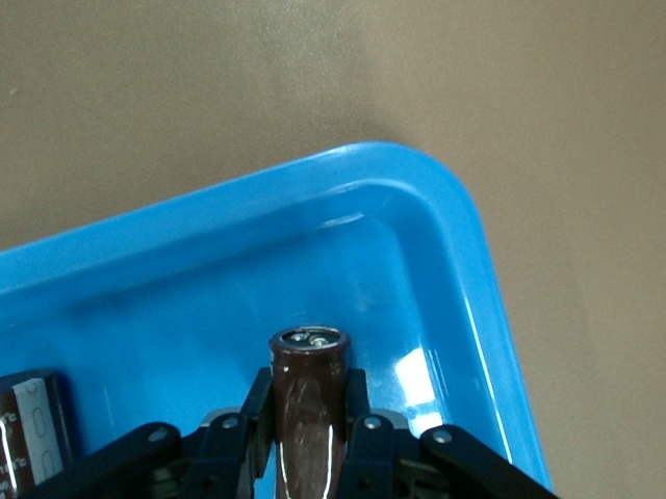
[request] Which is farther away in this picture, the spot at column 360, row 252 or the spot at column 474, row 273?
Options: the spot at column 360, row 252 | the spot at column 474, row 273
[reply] the spot at column 360, row 252
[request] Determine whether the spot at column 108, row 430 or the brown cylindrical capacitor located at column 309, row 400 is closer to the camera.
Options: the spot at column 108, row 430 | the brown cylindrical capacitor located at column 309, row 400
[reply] the brown cylindrical capacitor located at column 309, row 400
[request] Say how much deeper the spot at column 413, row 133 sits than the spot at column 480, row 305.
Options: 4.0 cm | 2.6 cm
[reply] 2.6 cm
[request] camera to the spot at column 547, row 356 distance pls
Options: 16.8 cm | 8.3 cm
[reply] 16.8 cm
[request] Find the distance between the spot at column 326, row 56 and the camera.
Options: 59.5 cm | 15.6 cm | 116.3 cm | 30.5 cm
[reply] 15.6 cm
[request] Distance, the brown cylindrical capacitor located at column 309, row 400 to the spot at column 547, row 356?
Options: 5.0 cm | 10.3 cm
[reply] 10.3 cm
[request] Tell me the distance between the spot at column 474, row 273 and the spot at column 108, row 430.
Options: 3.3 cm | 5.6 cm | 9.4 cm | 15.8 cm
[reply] 15.8 cm
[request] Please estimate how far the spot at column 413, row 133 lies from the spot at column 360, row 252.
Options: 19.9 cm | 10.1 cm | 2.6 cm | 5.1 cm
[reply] 5.1 cm
